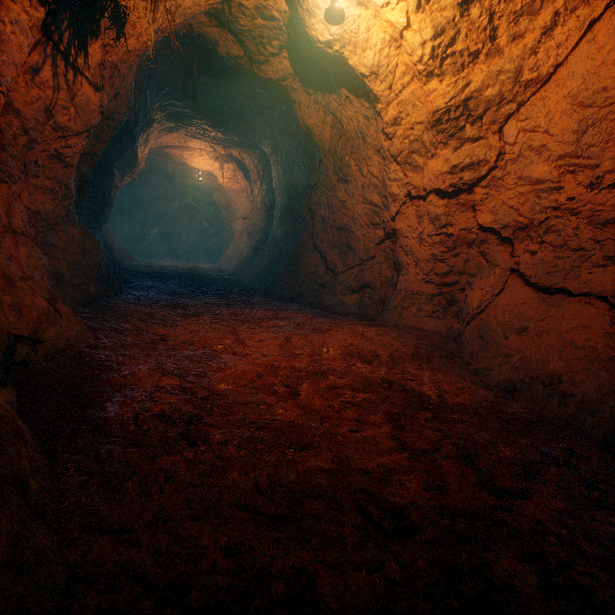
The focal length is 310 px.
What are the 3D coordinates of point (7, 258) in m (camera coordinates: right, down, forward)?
(-2.78, -0.46, 2.85)

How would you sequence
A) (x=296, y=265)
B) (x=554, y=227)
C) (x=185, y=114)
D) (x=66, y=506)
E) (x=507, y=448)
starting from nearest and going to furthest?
1. (x=66, y=506)
2. (x=507, y=448)
3. (x=554, y=227)
4. (x=296, y=265)
5. (x=185, y=114)

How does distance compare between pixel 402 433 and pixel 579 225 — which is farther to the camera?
pixel 579 225

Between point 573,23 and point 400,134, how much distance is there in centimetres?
220

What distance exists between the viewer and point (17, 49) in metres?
2.69

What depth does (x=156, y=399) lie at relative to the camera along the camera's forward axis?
223cm

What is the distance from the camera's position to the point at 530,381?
3.01m

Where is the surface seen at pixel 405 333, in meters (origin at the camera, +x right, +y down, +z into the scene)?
(1.42, 0.39, 4.48)

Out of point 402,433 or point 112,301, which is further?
point 112,301

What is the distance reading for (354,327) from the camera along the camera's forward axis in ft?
15.5

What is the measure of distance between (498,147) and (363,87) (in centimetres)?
246

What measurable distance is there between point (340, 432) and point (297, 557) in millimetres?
970

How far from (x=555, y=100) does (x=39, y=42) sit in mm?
5535

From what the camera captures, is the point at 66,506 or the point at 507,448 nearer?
the point at 66,506

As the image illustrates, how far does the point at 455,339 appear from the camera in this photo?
14.9 ft

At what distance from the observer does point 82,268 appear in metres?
4.58

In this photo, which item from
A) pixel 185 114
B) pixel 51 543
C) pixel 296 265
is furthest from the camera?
pixel 185 114

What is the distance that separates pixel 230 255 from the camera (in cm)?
1416

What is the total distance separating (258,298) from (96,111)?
4117 millimetres

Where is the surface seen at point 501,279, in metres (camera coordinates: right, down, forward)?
(2.53, -0.37, 4.02)

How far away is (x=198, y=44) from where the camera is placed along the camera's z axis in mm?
6164

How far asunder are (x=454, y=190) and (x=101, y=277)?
5.67 meters

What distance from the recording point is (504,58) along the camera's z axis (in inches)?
140
